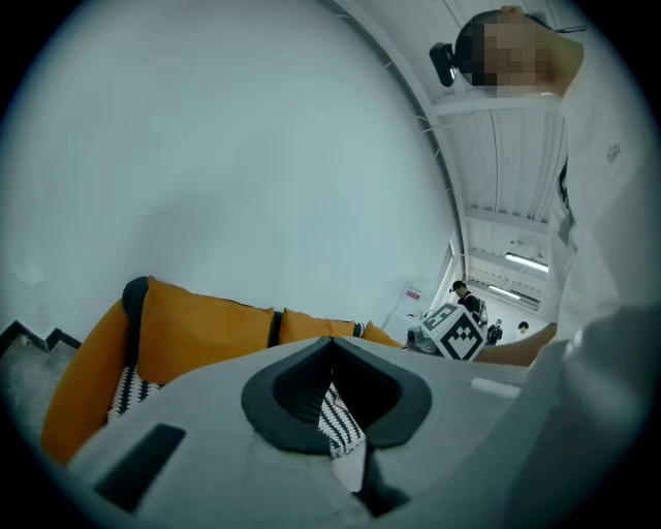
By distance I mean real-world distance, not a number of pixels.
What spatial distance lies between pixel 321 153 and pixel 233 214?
55.1cm

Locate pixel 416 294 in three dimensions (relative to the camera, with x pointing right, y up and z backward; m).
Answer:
(0.941, -0.357, -1.560)

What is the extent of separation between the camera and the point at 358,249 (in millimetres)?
1104

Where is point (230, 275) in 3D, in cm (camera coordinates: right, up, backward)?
(-46.1, -6.0, -65.1)

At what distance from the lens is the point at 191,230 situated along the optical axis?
50.6 cm

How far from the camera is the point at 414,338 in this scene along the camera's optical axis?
208mm

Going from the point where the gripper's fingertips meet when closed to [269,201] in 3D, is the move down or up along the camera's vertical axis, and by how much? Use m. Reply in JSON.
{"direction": "up", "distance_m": 0.333}

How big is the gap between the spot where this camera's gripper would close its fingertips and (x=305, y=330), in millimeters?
739

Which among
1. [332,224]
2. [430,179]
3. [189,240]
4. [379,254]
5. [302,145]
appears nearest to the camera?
[189,240]

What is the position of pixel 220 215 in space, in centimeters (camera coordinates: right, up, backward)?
(-46.0, 19.7, -56.2)

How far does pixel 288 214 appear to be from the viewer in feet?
2.430

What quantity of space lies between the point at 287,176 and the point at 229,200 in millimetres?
291

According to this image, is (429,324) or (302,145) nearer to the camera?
(429,324)

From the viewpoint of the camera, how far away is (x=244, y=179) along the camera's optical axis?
574 mm

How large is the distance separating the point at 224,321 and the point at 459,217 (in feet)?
11.368

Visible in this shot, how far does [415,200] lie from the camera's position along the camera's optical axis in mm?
1426

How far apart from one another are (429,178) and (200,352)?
234.9cm

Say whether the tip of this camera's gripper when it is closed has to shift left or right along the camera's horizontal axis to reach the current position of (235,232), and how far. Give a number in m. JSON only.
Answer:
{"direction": "left", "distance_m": 0.422}

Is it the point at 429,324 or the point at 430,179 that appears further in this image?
the point at 430,179

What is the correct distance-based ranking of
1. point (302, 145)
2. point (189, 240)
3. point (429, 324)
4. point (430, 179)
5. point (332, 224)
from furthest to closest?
1. point (430, 179)
2. point (332, 224)
3. point (302, 145)
4. point (189, 240)
5. point (429, 324)

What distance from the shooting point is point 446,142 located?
124.1cm

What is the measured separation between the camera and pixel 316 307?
1.013 metres

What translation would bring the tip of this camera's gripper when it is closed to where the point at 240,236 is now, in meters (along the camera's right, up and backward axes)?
(-0.410, 0.171, -0.525)

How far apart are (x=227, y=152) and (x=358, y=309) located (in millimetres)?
1362

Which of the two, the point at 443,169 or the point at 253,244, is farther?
the point at 443,169

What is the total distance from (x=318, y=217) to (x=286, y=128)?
0.484m

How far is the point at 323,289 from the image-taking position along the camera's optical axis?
3.305 ft
